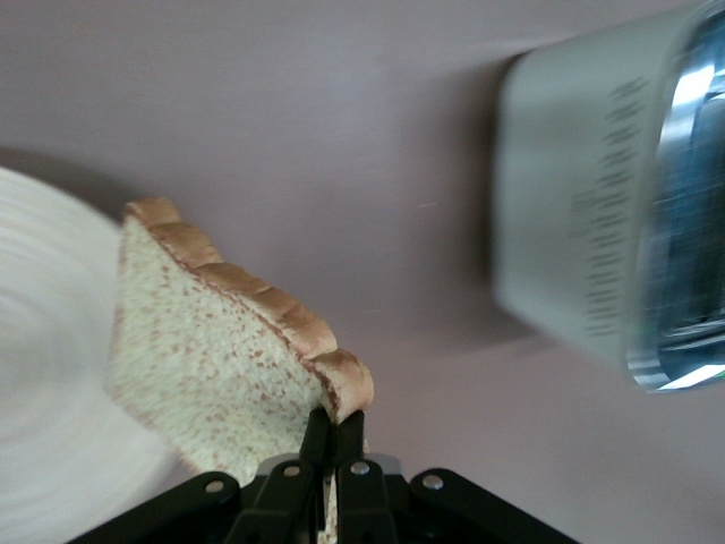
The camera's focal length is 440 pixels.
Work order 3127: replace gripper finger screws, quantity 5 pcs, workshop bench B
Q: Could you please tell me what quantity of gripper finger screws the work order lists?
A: 5 pcs
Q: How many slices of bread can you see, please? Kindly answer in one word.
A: One
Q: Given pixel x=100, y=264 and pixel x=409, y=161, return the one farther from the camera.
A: pixel x=409, y=161
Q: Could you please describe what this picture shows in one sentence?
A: A black gripper is holding a slice of bread by its crust above a plain surface, with a round white object on the left and a pale appliance with a shiny metallic part on the right.
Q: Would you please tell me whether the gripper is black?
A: Yes, the gripper is black.
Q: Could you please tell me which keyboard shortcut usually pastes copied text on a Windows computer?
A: Ctrl + V
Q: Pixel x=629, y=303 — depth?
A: 27.5 cm
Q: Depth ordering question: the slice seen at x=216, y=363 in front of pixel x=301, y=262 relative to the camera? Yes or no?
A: yes
